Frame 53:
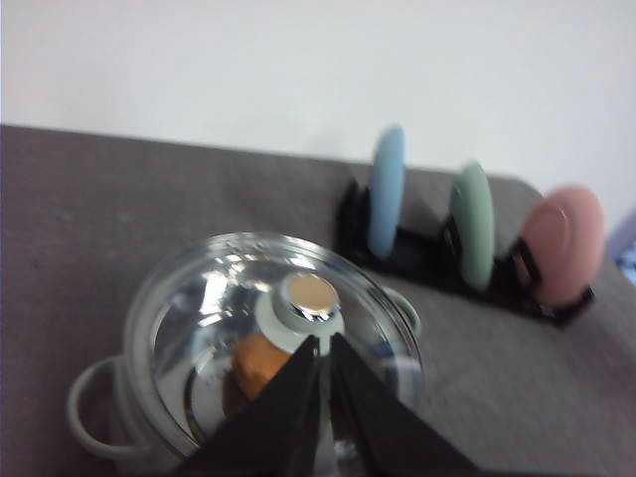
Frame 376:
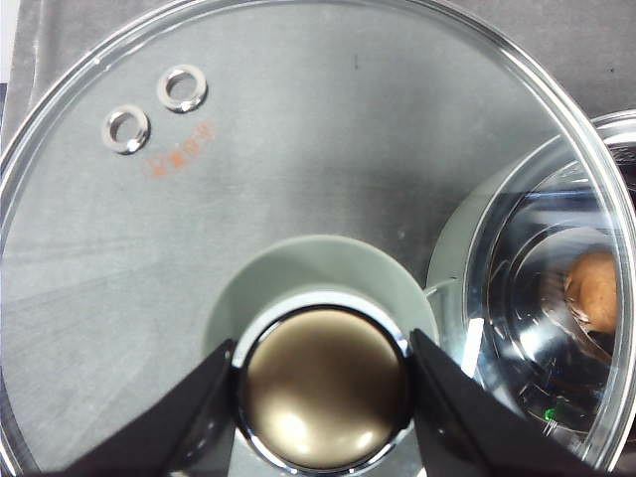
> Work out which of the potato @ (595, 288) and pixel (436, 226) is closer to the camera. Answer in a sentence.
It looks like the potato @ (595, 288) is nearer.
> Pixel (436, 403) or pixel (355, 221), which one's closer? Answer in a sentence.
Pixel (436, 403) is in front.
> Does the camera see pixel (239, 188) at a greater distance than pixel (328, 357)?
Yes.
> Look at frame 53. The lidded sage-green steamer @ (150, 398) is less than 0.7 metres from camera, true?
Yes.
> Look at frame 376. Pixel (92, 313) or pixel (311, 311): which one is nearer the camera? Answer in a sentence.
Pixel (311, 311) is nearer the lens.
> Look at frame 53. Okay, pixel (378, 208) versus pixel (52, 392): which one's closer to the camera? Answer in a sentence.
The closer one is pixel (52, 392).
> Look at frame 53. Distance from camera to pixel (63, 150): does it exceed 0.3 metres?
Yes.
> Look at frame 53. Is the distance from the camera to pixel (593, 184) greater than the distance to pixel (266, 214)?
Yes.
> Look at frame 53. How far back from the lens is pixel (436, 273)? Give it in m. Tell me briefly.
0.740 metres from the camera.
